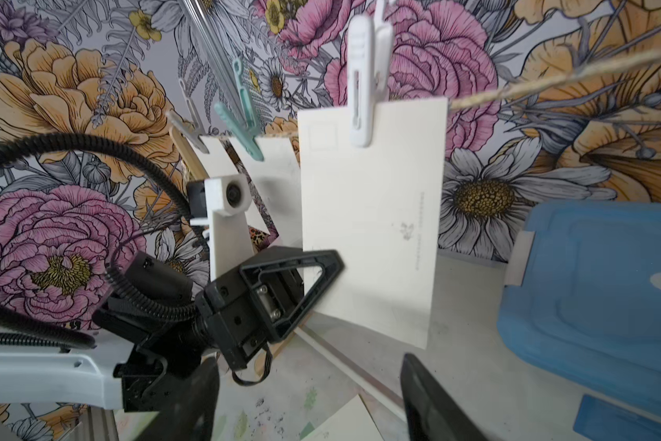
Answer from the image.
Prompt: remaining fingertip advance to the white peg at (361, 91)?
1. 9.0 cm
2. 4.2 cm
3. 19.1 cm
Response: 1

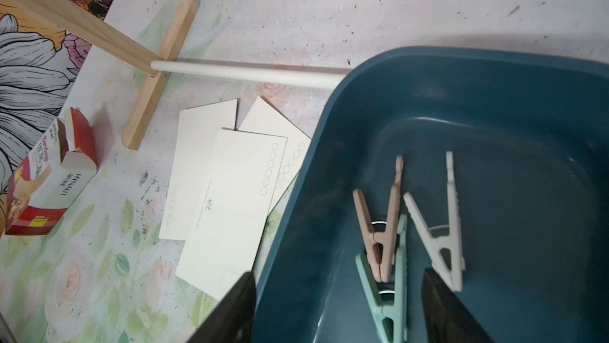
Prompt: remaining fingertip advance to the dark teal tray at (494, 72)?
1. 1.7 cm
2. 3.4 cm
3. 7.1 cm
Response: 3

